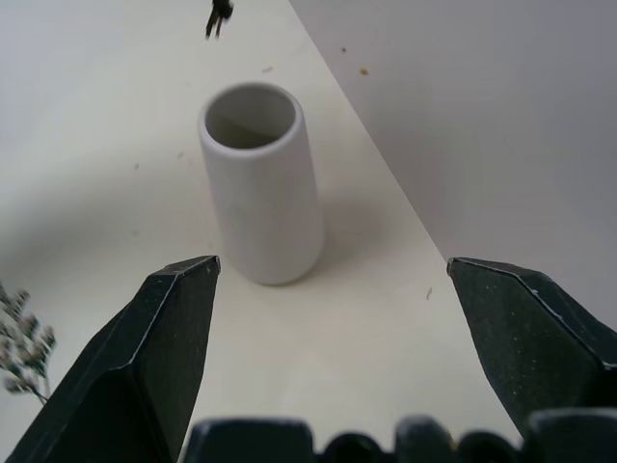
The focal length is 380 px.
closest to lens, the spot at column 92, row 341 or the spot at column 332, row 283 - the spot at column 92, row 341
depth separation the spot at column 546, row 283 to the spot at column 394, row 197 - 11.0 inches
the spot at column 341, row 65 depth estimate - 17.2 inches
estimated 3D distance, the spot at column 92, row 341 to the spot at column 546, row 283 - 3.3 inches
